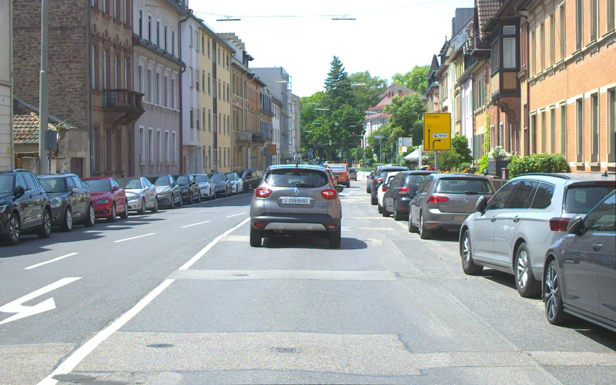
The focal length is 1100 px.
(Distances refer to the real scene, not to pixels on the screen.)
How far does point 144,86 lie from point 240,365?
165 ft

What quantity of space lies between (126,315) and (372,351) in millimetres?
3071

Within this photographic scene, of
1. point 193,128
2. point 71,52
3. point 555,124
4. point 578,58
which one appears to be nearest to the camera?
point 578,58

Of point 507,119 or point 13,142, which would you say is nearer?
point 13,142

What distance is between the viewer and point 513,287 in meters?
13.8

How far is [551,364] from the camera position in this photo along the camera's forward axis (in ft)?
27.5

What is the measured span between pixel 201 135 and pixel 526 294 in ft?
196

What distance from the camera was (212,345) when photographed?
9.20 m

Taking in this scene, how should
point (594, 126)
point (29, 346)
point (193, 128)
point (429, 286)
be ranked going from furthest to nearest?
point (193, 128) → point (594, 126) → point (429, 286) → point (29, 346)

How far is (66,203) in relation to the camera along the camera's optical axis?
2837 centimetres

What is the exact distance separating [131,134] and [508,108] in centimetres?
1904

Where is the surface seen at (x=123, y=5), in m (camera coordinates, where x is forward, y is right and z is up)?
(52.94, -8.82, 8.78)

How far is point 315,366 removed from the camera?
27.2ft

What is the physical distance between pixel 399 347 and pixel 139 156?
48840 millimetres

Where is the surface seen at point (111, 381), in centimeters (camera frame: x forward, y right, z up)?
(769, -136, -134)

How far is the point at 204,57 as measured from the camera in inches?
2903

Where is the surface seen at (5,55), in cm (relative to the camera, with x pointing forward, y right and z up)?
(3637, -993, 436)

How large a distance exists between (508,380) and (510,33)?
134ft

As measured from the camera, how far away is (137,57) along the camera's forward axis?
56.5m

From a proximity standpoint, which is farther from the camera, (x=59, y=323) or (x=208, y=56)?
(x=208, y=56)

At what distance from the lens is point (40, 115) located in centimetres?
4661

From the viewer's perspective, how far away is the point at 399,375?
319 inches

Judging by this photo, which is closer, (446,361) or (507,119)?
(446,361)
